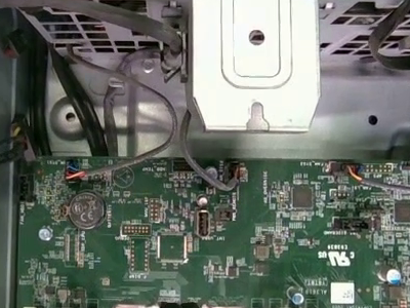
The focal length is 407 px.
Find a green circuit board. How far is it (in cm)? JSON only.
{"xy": [253, 242], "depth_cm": 23.0}
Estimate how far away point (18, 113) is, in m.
0.234
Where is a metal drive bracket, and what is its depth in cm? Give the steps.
Location: (253, 27)
Edges: (191, 23), (317, 23)
Apparent size = 317 - 191 = 126 px
Actual size ≈ 4.8 cm
Distance from the camera = focal length × actual size / apparent size = 407 × 4.8 / 126 = 15.5 cm
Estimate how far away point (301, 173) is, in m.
0.231
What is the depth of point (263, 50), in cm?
15.3
